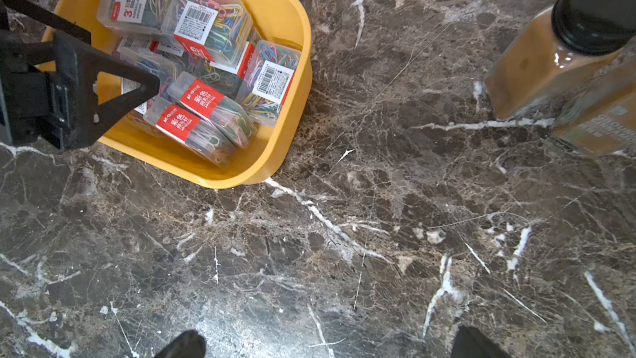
[INFO] finger alignment to the tub at pixel 280,129: Left 39mm and up 38mm.
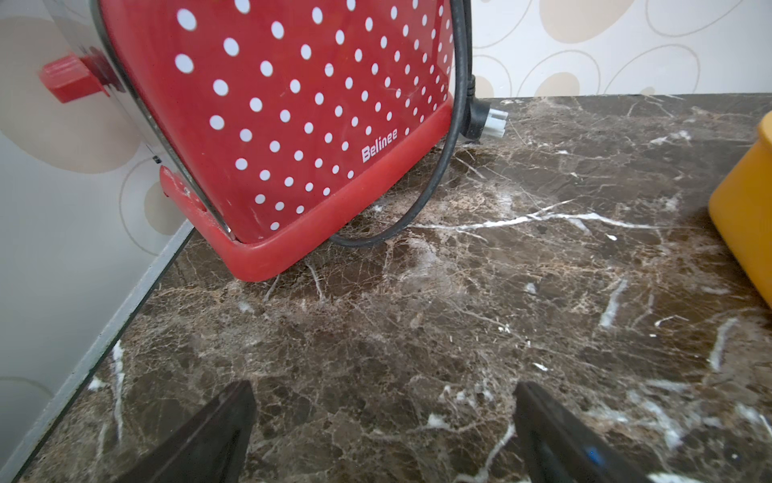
[INFO] finger alignment to the red dotted toaster at pixel 292,125: Left 52mm and up 73mm.
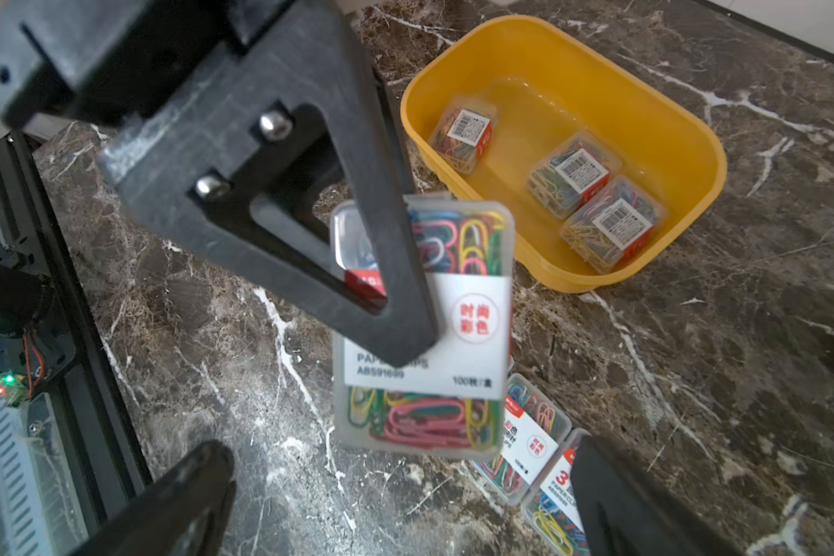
[INFO] finger alignment to the shallow yellow plastic tub at pixel 548,27: Right 130mm and up 112mm.
